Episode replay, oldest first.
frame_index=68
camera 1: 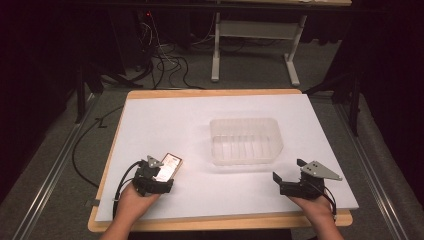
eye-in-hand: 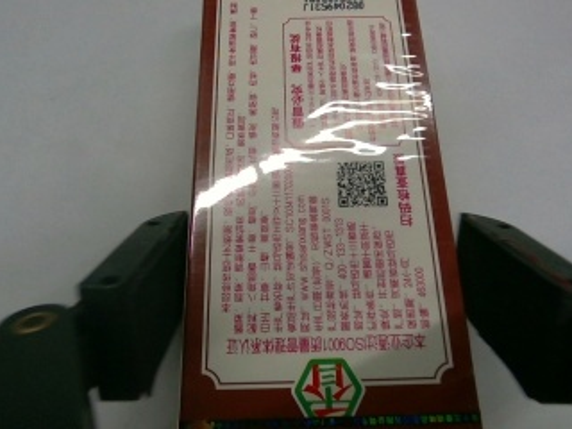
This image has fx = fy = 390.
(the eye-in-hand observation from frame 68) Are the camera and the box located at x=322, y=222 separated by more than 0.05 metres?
Yes.
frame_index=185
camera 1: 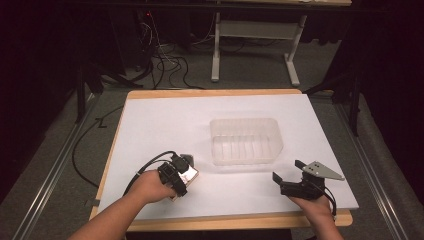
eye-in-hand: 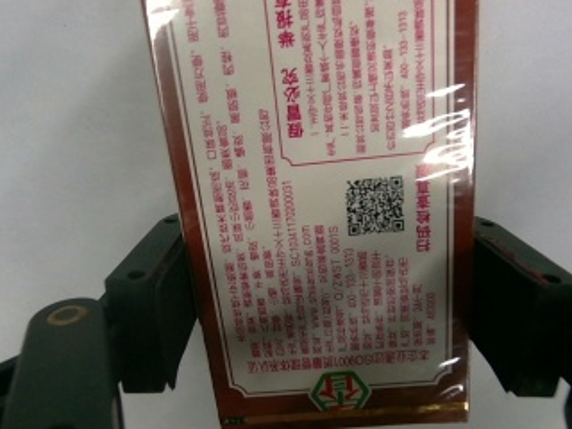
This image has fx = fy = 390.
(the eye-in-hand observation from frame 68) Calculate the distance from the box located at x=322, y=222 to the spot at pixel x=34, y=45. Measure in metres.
Approximately 0.12 metres.
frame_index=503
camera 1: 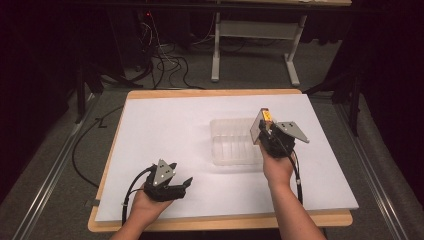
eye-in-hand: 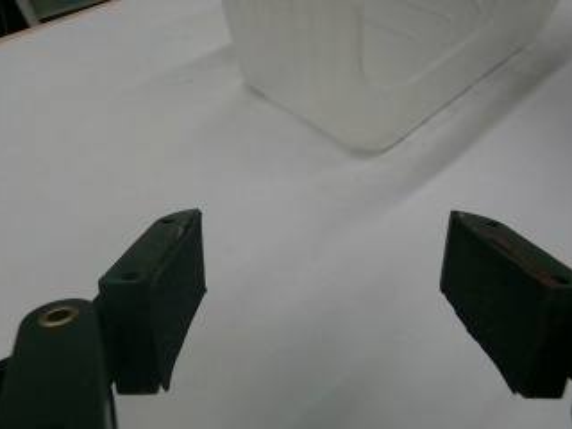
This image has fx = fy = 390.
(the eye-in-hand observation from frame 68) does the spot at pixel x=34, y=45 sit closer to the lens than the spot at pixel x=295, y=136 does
No.
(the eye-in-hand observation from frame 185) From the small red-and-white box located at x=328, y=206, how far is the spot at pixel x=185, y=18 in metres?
About 0.04 metres.
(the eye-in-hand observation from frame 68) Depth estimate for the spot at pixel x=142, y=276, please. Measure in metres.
About 0.07 metres from the camera.
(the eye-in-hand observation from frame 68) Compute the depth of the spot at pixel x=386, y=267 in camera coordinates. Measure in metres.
0.08 metres.
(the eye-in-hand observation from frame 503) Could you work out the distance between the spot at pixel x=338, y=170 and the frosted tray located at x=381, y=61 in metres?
Estimated: 0.06 metres.
